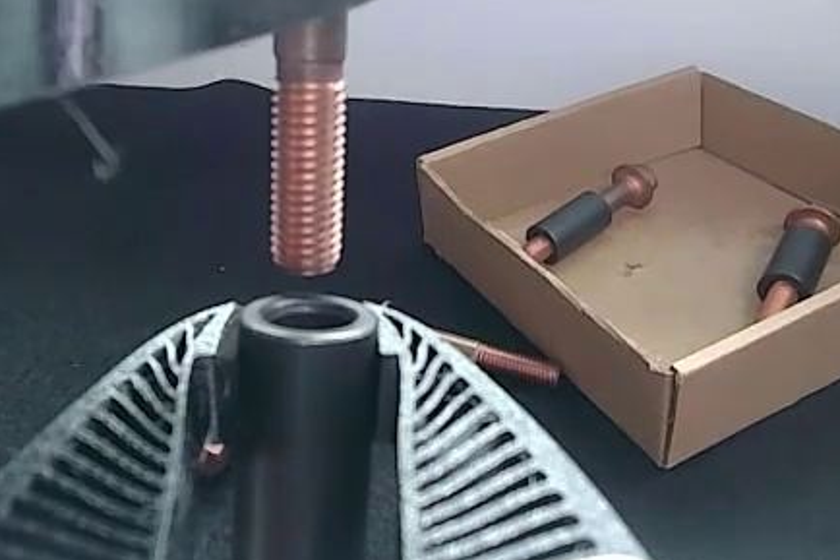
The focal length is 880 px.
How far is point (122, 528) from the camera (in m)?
0.089
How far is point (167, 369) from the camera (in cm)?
11.6
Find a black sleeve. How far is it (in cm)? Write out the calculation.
Pixel: (304, 442)
Edge pixels: (235, 437), (370, 446)
Size in pixels = √((370 − 235)² + (446 − 437)²) = 135 px
True size ≈ 1.9 cm
Depth = focal length × true size / size in pixels = 880 × 1.9 / 135 = 12.4 cm
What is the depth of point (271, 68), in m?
0.537
